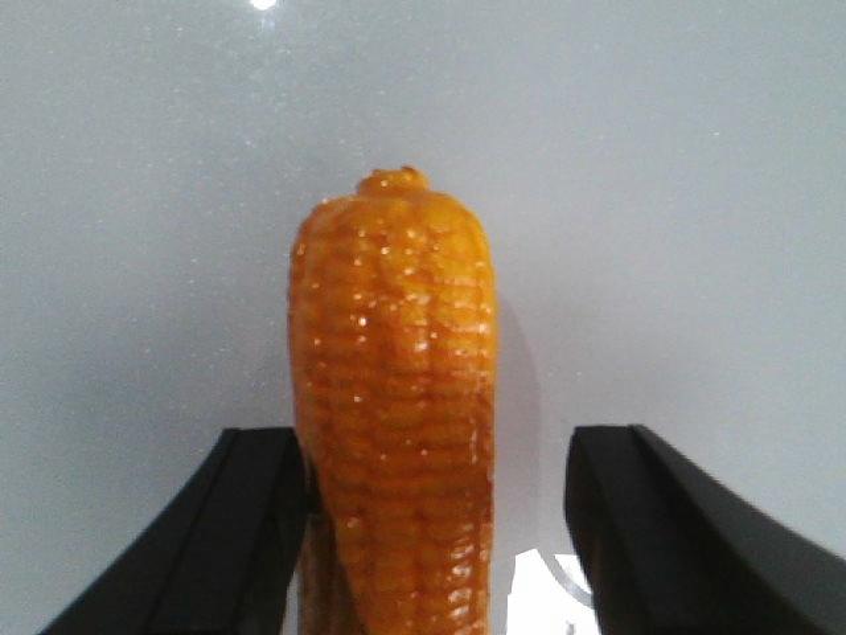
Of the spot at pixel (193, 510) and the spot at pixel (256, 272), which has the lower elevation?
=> spot at pixel (256, 272)
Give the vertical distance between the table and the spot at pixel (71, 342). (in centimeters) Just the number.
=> 0.0
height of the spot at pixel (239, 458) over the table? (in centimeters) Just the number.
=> 6.3
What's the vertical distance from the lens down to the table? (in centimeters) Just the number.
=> 16.3
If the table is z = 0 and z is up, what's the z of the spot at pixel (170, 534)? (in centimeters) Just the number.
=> 7.9
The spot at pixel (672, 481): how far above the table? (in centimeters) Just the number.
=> 7.1
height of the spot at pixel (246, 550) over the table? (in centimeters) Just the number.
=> 8.1
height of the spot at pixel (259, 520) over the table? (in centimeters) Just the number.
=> 7.5
